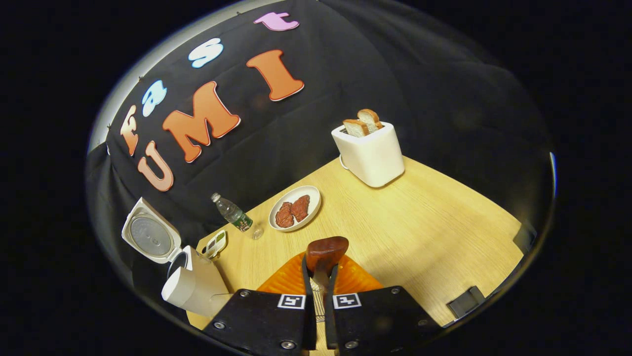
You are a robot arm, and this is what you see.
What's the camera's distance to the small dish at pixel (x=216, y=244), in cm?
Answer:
roughly 58.3 centimeters
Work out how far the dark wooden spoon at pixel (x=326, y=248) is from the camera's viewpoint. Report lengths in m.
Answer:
roughly 0.098 meters
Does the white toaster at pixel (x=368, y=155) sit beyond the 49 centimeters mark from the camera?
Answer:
no
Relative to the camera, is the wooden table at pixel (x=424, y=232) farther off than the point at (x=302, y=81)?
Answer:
no
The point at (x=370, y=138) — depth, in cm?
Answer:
roughly 31.4 centimeters
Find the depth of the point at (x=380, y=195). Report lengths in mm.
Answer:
roughly 380 millimeters
